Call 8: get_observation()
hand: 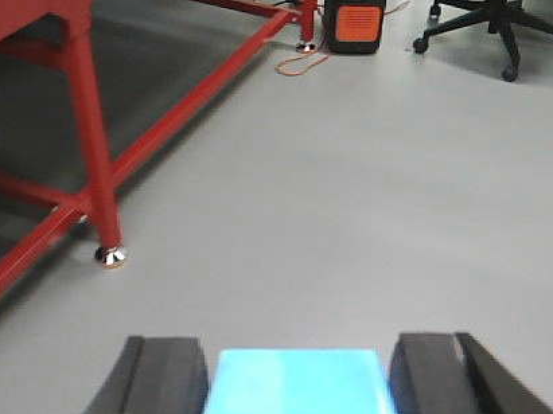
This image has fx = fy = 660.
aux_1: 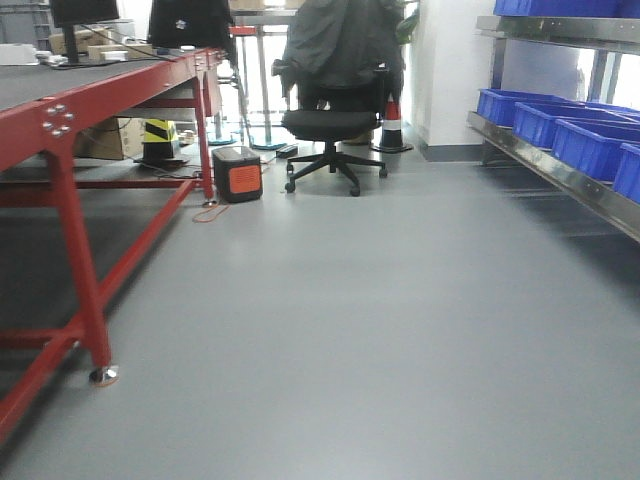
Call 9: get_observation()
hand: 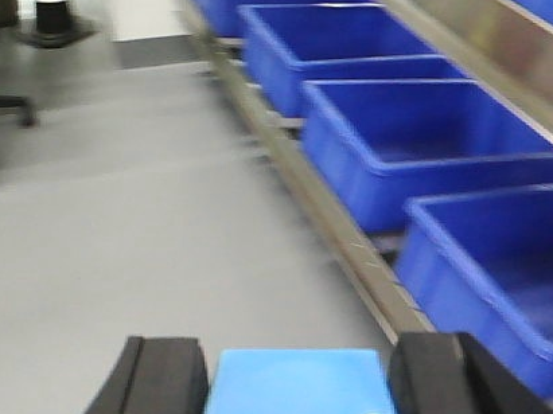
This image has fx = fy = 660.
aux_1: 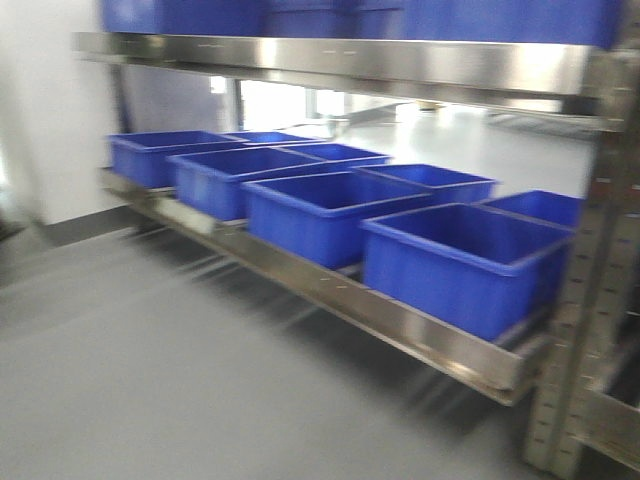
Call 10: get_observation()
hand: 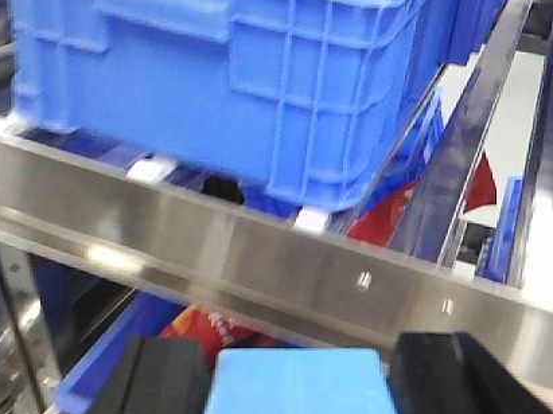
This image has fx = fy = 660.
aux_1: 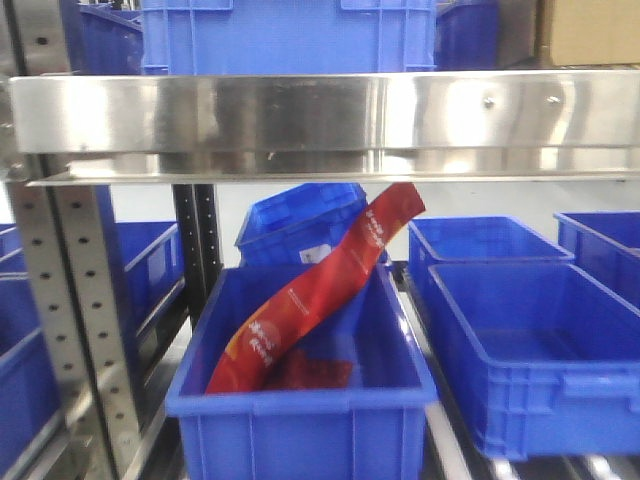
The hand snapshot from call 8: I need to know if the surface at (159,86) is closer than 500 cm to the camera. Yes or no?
yes
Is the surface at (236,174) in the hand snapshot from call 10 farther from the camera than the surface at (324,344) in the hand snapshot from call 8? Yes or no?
no
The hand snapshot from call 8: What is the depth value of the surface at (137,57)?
247 cm
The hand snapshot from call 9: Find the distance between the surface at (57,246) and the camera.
170 cm
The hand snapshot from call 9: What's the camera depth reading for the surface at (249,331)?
150 cm
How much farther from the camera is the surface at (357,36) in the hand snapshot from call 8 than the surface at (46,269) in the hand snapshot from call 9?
84 cm
